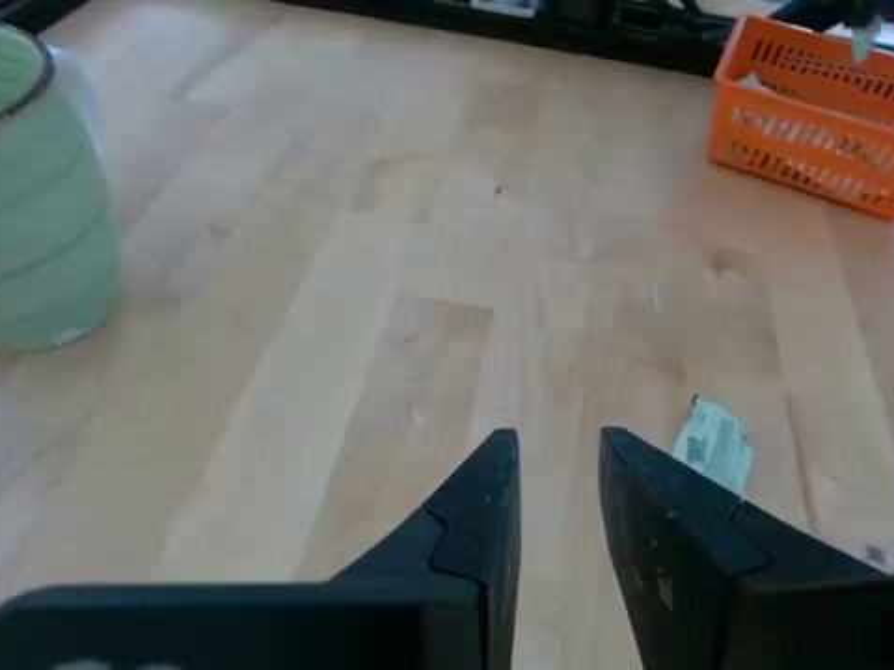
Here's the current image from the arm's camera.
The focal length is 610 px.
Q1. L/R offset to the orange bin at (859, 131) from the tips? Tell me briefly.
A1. Roughly 19.1 cm right for the orange bin at (859, 131).

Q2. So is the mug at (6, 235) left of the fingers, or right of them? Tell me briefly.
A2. Easy: left.

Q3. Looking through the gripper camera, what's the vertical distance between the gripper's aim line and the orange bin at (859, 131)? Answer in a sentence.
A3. Moving 5.2 cm up aligns it.

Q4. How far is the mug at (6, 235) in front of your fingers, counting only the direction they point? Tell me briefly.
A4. Estimated 10.1 cm.

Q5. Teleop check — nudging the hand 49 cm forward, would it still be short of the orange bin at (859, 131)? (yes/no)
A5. No.

